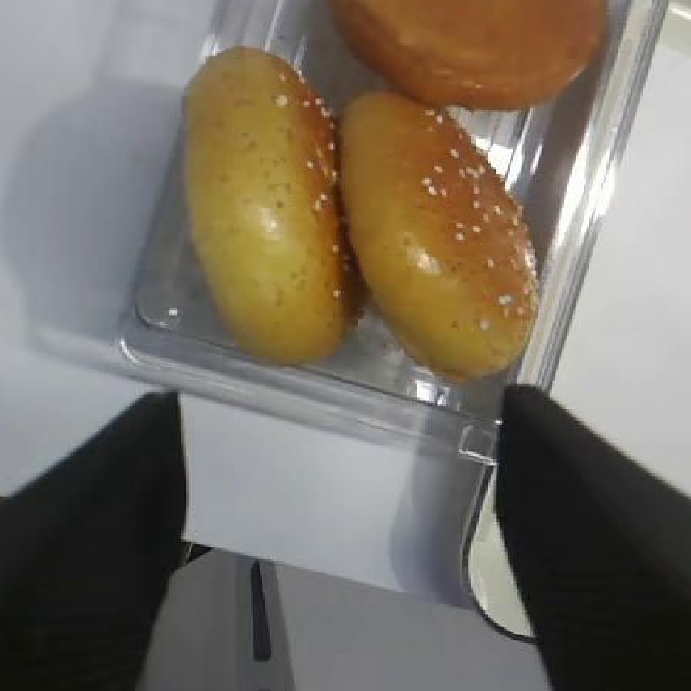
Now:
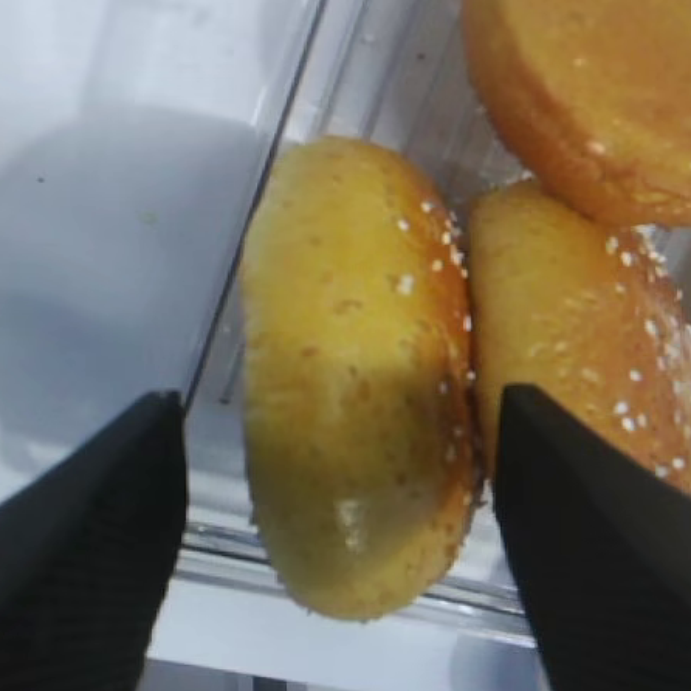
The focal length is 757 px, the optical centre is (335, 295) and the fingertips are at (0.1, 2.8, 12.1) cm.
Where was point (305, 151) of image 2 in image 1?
[216, 57]
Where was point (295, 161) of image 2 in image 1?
[209, 64]
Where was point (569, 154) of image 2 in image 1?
[389, 48]
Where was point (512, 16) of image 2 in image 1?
out of view
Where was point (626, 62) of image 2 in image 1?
out of view
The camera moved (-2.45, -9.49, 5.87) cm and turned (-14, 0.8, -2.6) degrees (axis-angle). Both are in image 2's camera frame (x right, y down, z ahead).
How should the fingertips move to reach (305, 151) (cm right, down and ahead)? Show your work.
Same point in image 1: (216, 57)
Lens distortion: small
Corrected for the turn = (216, 57) rotated by (14, -0.8, 2.6) degrees = (207, -175)
Disparity in y = -175 - 151 = -326 px
Pixels from centre = -175 - 295 = -470 px
Depth = (focal length * move down - pixels from centre * move ahead) / disparity = (757 * (-9.49) - (-470) * 5.87) / (-326) = (-7183.93 - (-2758.9)) / (-326) = -4425.03 / (-326) = 13.6 cm
Right of the camera = (x - centre x) * depth / focal length = (305 - 335) * 13.6 / 757 = -0.5 cm
Down from the camera = (y - centre y) * depth / focal length = (151 - 295) * 13.6 / 757 = -2.6 cm
From the fingertips = (right, down, depth) - fingertips = (-0.5, -2.6, 13.6) - (0.1, 2.8, 12.1) = (-0.6, -5.4, 1.5) cm
If I closed now, would that point be between the fingertips? no
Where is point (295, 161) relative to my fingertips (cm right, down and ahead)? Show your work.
Same point in image 1: (209, 64)
Lens distortion: small
Corrected for the turn = (209, 64) rotated by (14, -0.8, 2.6) degrees = (199, -167)
Disparity in y = -167 - 161 = -328 px
Pixels from centre = -167 - 295 = -462 px
Depth = (focal length * move down - pixels from centre * move ahead) / disparity = (757 * (-9.49) - (-462) * 5.87) / (-328) = (-7183.93 - (-2711.94)) / (-328) = -4471.99 / (-328) = 13.6 cm
Right of the camera = (x - centre x) * depth / focal length = (295 - 335) * 13.6 / 757 = -0.7 cm
Down from the camera = (y - centre y) * depth / focal length = (161 - 295) * 13.6 / 757 = -2.4 cm
From the fingertips = (right, down, depth) - fingertips = (-0.7, -2.4, 13.6) - (0.1, 2.8, 12.1) = (-0.8, -5.2, 1.5) cm
If I closed now, would that point be between the fingertips? no
